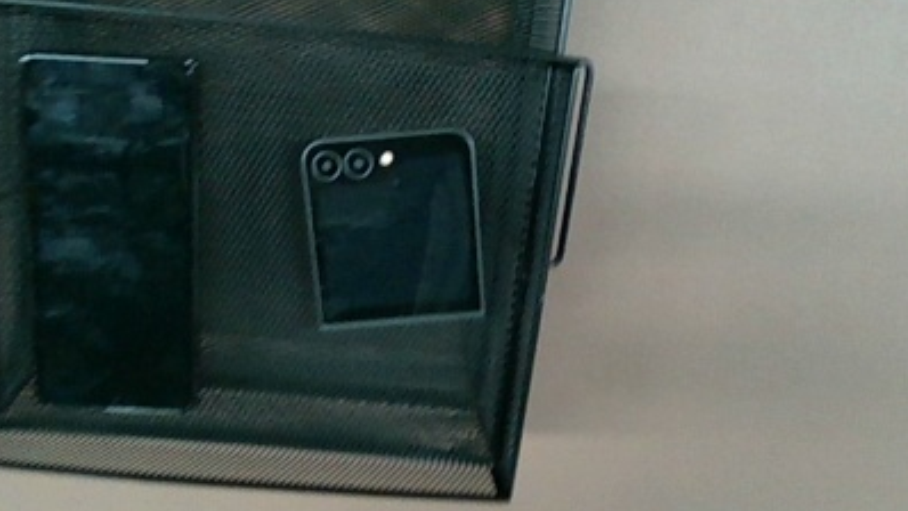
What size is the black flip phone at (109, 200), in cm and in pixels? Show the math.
Physical size ≈ 15.2 cm
Opposite edges: (109, 58), (109, 404)
Apparent size = 404 - 58 = 346 px
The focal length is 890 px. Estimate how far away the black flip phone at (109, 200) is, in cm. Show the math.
Depth = focal length · physical size / apparent size = 890 · 15.2 / 346 = 39.1 cm
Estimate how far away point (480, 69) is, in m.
0.36
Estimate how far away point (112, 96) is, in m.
0.36
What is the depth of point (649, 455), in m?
0.57
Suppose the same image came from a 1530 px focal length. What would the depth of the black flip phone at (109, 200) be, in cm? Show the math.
Depth = focal length · physical size / apparent size = 1530 · 15.2 / 346 = 67.2 cm
